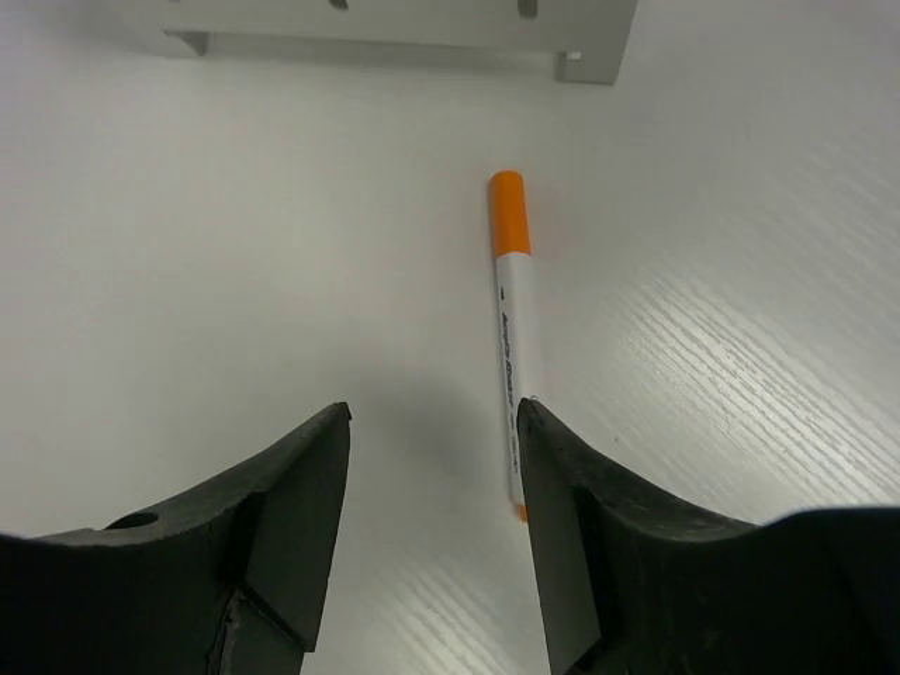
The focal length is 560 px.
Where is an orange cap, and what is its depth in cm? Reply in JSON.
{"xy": [508, 186], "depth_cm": 19.8}
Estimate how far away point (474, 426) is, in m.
0.196
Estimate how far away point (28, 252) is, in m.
0.227
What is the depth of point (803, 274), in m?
0.187
